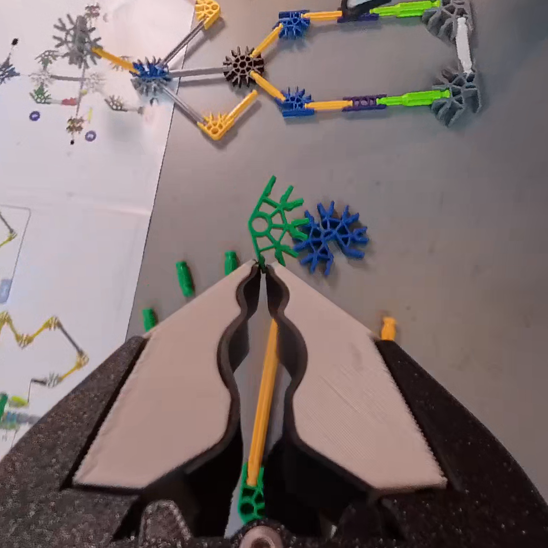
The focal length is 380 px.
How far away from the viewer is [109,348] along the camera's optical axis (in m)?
0.196

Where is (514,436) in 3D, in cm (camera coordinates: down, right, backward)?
(7.5, 11.0, -17.1)

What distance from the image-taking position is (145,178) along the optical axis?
218 mm

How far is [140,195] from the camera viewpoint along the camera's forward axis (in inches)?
8.49

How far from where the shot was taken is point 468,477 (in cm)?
6.3

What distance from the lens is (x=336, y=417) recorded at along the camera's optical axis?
74 millimetres

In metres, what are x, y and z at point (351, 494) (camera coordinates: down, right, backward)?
(0.038, 0.013, -0.063)

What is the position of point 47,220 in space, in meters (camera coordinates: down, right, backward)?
(-0.028, -0.127, -0.215)

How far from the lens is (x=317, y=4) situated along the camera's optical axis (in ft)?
0.772

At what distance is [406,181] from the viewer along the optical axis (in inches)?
8.10

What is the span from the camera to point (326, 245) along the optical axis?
0.638 ft

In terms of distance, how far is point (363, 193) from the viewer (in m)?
0.206
